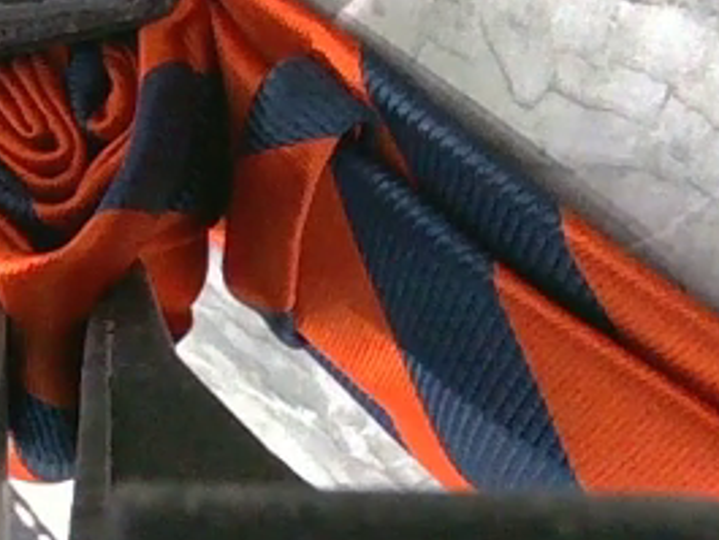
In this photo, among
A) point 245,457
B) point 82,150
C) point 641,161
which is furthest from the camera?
point 82,150

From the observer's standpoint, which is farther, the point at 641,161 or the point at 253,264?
the point at 253,264

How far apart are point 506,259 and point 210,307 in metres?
0.083

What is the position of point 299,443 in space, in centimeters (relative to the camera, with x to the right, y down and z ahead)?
(-1.1, 2.9, 20.6)

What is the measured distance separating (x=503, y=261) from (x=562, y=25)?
28mm

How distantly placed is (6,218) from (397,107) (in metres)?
0.048

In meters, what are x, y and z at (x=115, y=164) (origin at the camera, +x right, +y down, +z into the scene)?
(-0.029, -0.012, 0.136)

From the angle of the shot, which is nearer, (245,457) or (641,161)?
(245,457)

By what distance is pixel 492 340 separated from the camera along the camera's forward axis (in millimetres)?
133

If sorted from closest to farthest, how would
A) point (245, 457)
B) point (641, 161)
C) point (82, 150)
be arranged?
point (245, 457) → point (641, 161) → point (82, 150)

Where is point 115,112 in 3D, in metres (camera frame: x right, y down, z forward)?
(-0.029, -0.019, 0.138)

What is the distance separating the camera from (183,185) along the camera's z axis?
0.142m

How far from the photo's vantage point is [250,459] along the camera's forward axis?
0.284ft

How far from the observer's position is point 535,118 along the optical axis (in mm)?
124

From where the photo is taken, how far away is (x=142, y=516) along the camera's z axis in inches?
1.32

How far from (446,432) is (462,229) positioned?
2.5 cm

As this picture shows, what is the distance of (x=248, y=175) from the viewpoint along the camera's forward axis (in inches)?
5.94

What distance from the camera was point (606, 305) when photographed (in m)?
0.123

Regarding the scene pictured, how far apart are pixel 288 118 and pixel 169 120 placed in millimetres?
14

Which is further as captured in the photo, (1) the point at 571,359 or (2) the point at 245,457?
(1) the point at 571,359

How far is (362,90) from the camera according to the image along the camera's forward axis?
135mm

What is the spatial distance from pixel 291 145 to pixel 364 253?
0.61 inches

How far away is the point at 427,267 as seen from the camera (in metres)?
0.134
